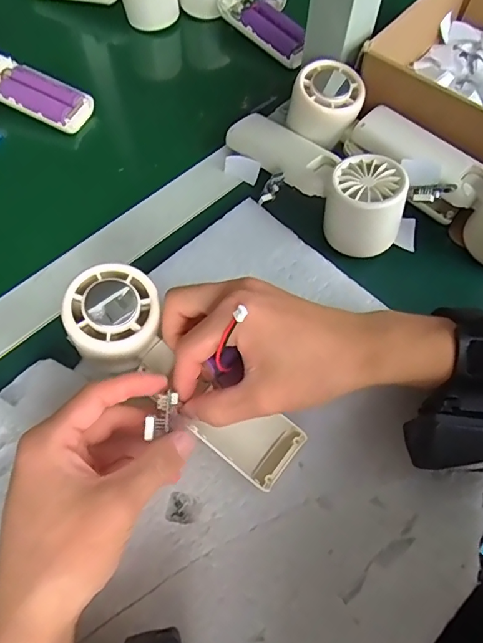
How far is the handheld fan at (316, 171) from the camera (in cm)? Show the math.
Opposite edges: (225, 143), (405, 203)
True size: about 14.6 cm
Size in pixels = sqrt((405 - 225)^2 + (203 - 143)^2) = 190 px
Focal length: about 480 px
Depth = focal length * true size / size in pixels = 480 * 14.6 / 190 = 36.9 cm
